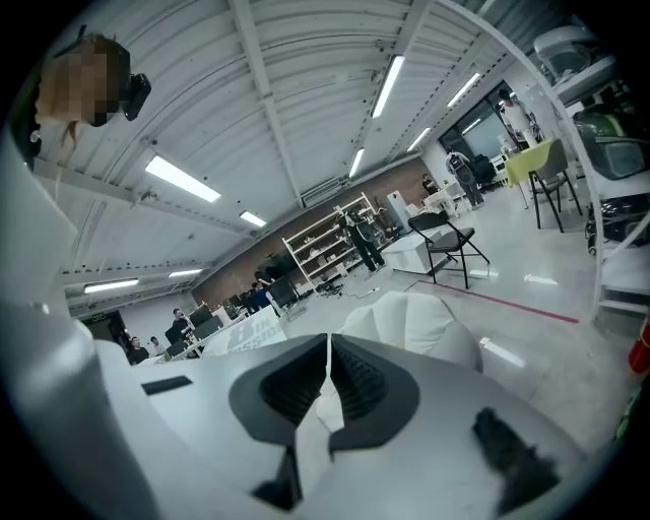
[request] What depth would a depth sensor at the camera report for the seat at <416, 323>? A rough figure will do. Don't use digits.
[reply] two feet
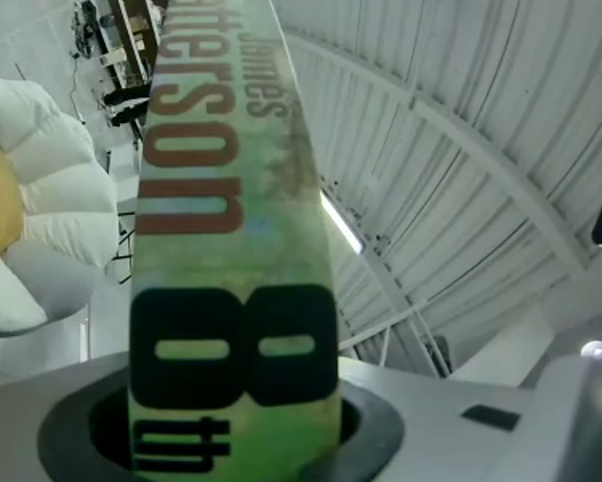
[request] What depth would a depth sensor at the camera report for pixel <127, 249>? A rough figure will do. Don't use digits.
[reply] seven feet
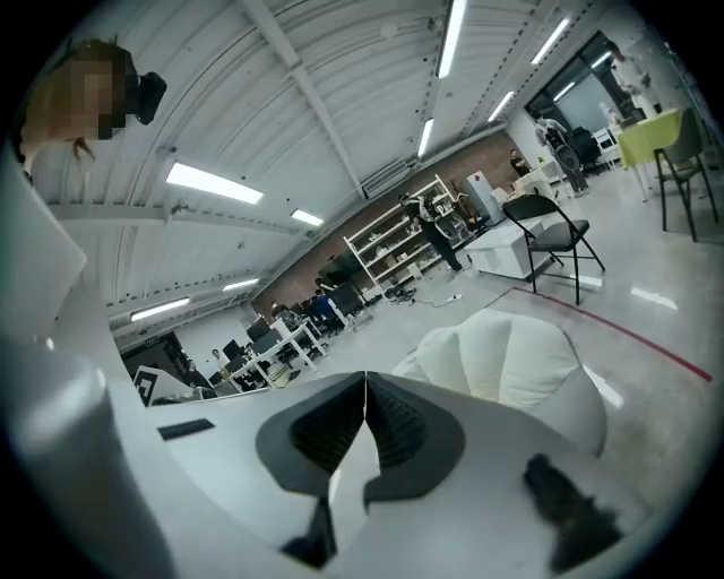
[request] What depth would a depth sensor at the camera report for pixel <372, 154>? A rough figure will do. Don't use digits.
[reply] ten feet
